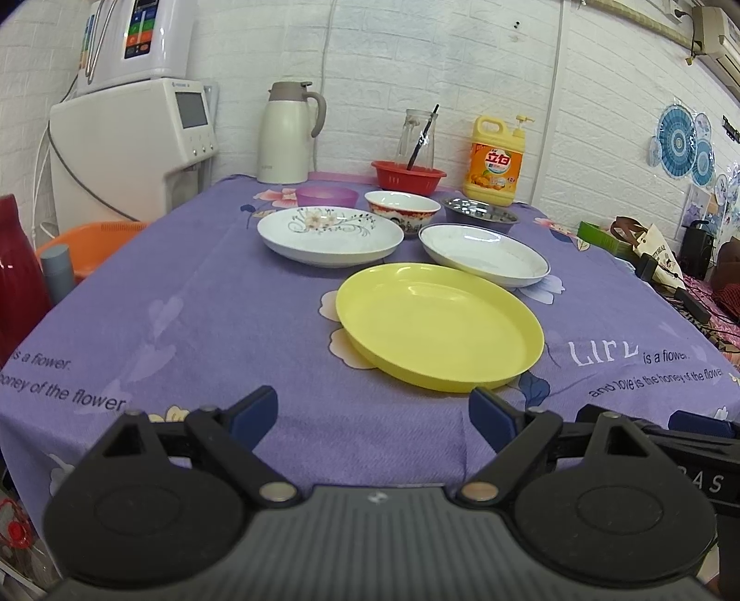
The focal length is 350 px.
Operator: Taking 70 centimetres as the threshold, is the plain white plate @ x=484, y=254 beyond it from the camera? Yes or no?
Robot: no
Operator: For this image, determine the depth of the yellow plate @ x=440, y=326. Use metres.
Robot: Close to 0.303 metres.
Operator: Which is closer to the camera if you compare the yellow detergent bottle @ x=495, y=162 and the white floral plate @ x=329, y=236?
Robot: The white floral plate is closer.
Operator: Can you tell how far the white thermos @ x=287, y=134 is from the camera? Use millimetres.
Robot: 714 millimetres, roughly.
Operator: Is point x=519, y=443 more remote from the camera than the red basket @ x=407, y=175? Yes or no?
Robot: no
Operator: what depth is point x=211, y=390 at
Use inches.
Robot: Its depth is about 8.0 inches.
